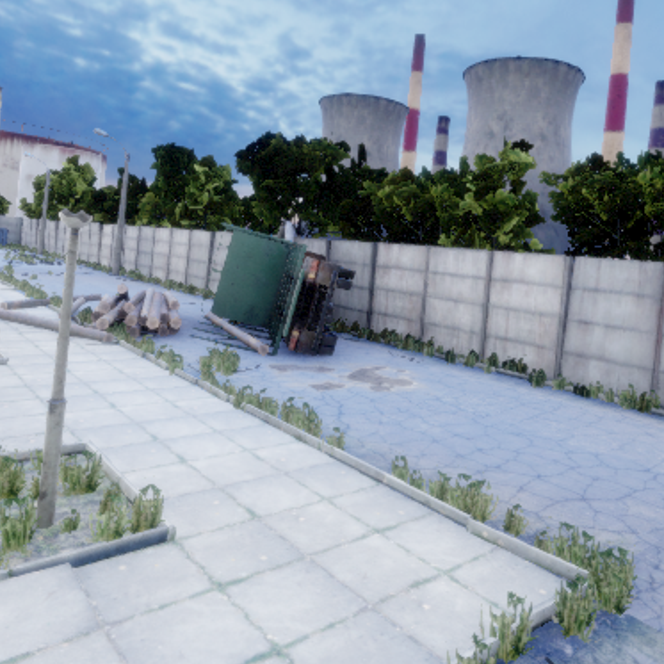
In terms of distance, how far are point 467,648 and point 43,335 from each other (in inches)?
614

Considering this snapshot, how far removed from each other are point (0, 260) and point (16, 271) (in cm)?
1064

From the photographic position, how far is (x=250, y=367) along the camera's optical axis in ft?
49.4

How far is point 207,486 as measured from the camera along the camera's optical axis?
7899 mm

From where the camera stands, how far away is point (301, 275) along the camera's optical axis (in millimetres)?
16416

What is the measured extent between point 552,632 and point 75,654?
12.9 feet

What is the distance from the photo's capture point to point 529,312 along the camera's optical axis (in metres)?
17.3

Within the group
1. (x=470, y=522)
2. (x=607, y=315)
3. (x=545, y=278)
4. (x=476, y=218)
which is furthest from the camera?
(x=476, y=218)

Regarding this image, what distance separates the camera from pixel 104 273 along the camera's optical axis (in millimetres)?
43747

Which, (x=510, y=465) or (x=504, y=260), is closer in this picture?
(x=510, y=465)

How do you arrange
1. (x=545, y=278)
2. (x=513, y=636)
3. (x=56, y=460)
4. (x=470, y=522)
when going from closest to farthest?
(x=513, y=636) < (x=56, y=460) < (x=470, y=522) < (x=545, y=278)

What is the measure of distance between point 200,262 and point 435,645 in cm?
3199

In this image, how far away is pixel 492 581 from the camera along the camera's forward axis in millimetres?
6123

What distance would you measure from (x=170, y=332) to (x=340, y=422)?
32.8 feet

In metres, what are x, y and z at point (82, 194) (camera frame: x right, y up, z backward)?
(-27.74, 15.76, -64.65)

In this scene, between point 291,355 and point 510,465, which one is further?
point 291,355

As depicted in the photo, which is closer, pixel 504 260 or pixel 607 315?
pixel 607 315

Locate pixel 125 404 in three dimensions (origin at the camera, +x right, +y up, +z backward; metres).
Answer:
(-3.77, -1.25, -11.18)

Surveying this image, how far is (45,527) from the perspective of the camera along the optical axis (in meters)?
6.61

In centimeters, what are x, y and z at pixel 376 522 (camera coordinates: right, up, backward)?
(57, -223, -723)

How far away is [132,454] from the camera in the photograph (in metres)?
8.80

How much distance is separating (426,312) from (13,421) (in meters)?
14.0

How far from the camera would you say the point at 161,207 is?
48.2 metres
